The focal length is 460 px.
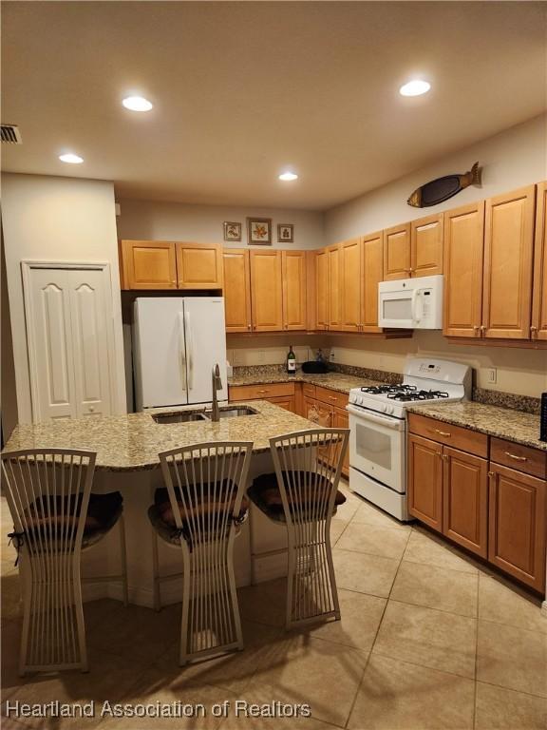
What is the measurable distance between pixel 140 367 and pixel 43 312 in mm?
930

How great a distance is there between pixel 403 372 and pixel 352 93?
252 centimetres

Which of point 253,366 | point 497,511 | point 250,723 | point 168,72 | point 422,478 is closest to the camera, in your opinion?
point 250,723

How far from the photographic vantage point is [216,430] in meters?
2.58

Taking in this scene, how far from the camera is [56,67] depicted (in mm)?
2199

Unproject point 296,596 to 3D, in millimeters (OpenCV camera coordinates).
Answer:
(121, 1201, 2383)

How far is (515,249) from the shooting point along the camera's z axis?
280cm

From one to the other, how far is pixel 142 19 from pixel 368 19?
3.00 ft

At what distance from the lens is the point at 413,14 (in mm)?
1850

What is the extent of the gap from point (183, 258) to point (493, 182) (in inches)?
109

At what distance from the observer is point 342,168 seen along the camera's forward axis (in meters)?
3.85

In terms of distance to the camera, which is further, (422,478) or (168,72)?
(422,478)

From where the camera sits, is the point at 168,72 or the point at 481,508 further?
the point at 481,508

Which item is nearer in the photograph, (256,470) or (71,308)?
(256,470)

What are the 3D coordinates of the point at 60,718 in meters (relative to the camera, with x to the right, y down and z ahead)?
(-0.84, 1.40, 1.82)

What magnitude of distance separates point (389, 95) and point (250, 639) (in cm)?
295

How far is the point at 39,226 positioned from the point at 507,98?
11.4 ft

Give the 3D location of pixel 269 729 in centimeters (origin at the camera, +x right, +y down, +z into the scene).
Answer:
(-2, 139, 175)

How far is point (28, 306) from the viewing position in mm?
3783

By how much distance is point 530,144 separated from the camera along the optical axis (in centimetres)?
292

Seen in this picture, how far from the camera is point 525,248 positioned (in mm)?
2725

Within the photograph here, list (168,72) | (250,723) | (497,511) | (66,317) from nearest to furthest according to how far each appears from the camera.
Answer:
(250,723) < (168,72) < (497,511) < (66,317)

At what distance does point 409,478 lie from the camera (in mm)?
3426
